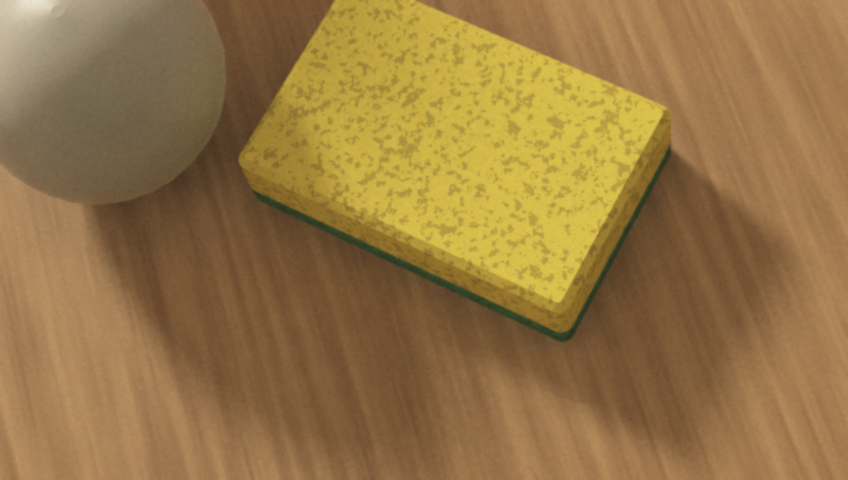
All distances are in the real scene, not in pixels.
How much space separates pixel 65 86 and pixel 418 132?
3.51 inches

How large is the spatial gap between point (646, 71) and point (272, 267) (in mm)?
113

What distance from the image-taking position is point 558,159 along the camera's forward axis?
480 millimetres

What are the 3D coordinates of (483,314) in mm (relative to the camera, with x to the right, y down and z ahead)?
(15, 19, 492)

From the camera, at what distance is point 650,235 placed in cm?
49.5

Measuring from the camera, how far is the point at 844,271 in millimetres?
485

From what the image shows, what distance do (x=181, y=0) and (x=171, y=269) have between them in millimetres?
74

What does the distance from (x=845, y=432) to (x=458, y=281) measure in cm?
10.2

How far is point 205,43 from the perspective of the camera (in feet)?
1.576

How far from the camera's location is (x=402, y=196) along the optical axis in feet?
1.578

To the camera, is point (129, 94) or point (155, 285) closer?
point (129, 94)

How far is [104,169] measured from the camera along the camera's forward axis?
473 mm

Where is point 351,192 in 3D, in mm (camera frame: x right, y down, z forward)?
(-18, -12, 483)

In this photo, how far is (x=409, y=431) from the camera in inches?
18.99

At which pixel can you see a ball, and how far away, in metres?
(106,94), 0.463 metres

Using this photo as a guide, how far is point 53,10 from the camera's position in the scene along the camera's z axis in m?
0.464
